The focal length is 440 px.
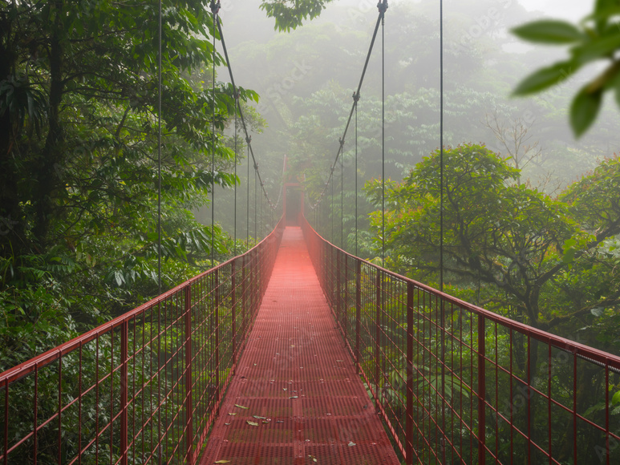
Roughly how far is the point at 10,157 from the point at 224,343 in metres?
2.06

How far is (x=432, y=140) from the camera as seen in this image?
664 inches

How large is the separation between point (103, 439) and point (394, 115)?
16388 millimetres

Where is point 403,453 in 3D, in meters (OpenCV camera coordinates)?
(0.45, 1.07, 2.10)

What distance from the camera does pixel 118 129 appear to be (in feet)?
13.5

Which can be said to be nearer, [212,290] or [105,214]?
[212,290]

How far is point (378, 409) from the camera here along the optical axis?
8.51 ft

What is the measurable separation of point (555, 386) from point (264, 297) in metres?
3.88

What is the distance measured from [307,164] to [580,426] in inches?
703

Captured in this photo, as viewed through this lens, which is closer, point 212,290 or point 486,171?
point 212,290

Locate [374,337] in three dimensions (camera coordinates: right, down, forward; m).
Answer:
(0.43, 0.70, 2.90)

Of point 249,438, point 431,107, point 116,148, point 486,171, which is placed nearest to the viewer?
point 249,438

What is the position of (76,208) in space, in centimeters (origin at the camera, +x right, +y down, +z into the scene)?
(-206, -21, 385)

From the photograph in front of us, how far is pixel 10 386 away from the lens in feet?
6.49

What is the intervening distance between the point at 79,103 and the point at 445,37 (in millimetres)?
21798

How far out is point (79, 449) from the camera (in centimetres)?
104

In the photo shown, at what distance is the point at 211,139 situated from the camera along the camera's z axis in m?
3.89

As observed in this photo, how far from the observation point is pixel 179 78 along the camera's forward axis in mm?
3836

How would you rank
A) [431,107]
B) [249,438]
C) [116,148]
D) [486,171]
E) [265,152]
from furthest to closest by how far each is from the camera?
[265,152] > [431,107] > [486,171] > [116,148] > [249,438]

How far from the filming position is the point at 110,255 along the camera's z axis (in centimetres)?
391

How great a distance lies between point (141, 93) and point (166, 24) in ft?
2.54

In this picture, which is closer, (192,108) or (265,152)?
(192,108)

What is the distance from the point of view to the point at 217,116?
3.84 metres
